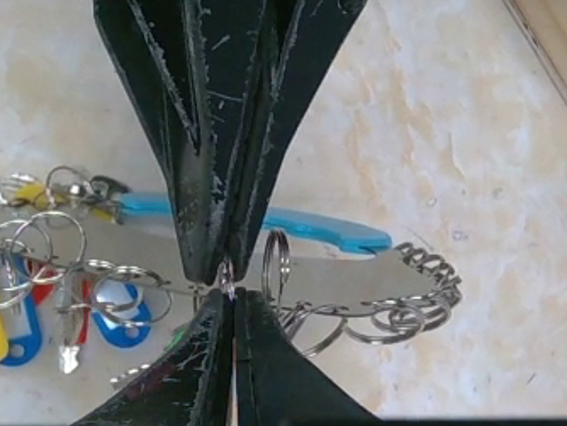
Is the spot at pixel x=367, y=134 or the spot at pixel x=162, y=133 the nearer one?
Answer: the spot at pixel x=162, y=133
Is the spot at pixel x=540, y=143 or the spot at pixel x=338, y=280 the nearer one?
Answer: the spot at pixel x=338, y=280
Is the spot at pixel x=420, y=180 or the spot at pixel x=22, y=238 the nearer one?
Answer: the spot at pixel x=22, y=238
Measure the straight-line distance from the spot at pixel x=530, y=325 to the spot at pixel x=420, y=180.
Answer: 10.6 centimetres
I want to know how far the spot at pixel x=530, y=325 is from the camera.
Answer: 38.1 centimetres
